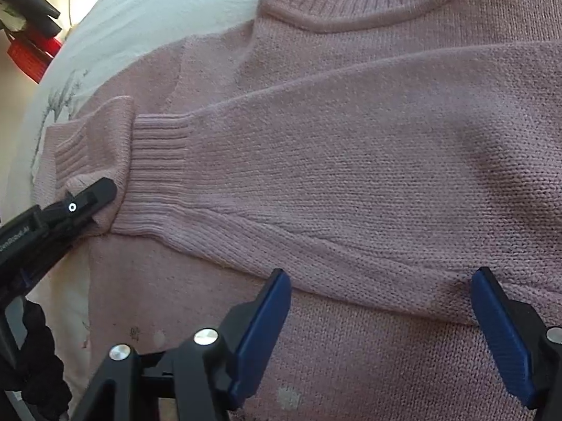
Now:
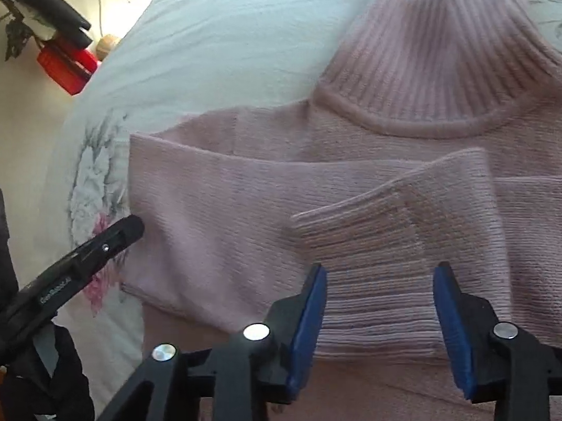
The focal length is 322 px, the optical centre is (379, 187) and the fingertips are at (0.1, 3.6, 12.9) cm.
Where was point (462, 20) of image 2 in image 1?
out of view
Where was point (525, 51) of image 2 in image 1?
out of view
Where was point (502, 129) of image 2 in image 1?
[443, 7]
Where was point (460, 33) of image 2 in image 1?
out of view
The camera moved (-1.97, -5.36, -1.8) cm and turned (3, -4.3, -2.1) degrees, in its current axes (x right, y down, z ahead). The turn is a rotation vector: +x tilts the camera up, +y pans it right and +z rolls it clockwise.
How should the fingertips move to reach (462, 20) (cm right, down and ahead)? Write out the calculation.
Same point in image 1: out of view, so can't triangulate
Depth by eye ≈ 18.6 cm
Right of the camera ≈ 5.4 cm
Down from the camera ≈ -10.9 cm
From the fingertips = (right, down, depth) - fingertips = (5.4, -10.9, 18.6) - (0.1, 3.6, 12.9) = (5.3, -14.5, 5.7) cm
If I closed now, would that point be between the fingertips? no
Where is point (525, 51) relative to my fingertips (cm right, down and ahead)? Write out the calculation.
Same point in image 1: out of view, so can't triangulate
Depth by eye ≈ 15.3 cm
Right of the camera ≈ 8.0 cm
Down from the camera ≈ -7.5 cm
From the fingertips = (right, down, depth) - fingertips = (8.0, -7.5, 15.3) - (0.1, 3.6, 12.9) = (7.9, -11.1, 2.4) cm
If I closed now, would that point be between the fingertips? no
